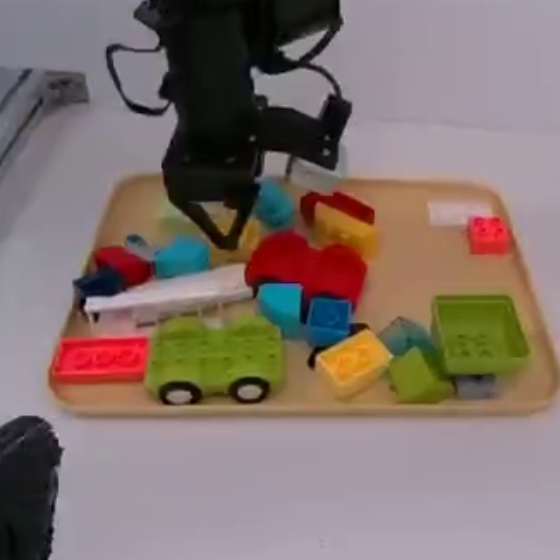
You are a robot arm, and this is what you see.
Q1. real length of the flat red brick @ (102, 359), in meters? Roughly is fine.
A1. About 0.07 m.

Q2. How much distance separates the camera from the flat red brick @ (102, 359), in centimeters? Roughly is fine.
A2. 49 cm or so.

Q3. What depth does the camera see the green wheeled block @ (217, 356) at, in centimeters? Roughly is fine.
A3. The depth is 48 cm.

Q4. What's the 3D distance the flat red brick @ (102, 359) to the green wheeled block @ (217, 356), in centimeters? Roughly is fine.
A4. I get 9 cm.

